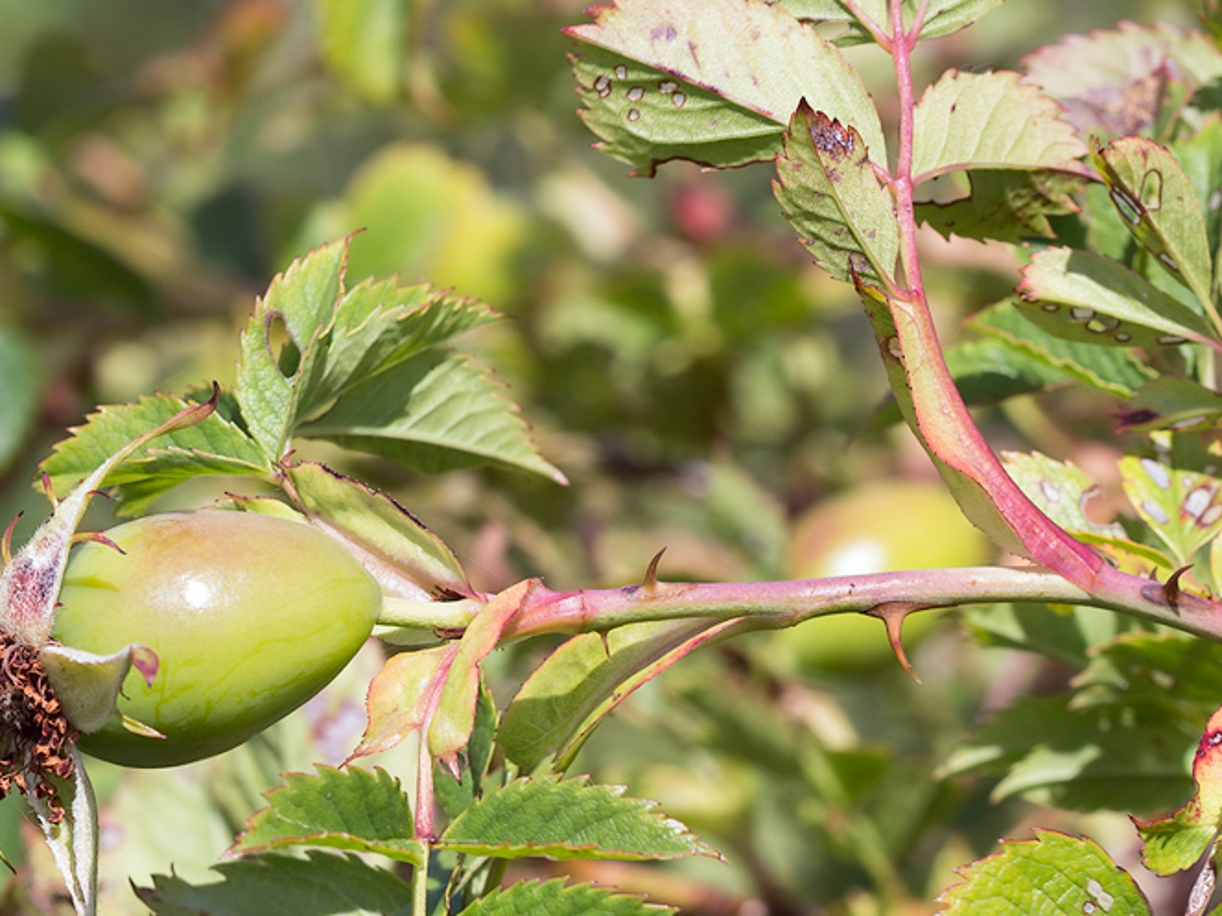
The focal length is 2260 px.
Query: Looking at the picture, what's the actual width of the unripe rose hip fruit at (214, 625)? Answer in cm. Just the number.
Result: 1.3
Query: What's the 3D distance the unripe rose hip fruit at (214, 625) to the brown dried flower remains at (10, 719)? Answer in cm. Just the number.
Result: 1.3
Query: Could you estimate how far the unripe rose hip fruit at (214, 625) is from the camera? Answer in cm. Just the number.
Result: 12.6
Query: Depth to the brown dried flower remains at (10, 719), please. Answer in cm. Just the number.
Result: 12.8
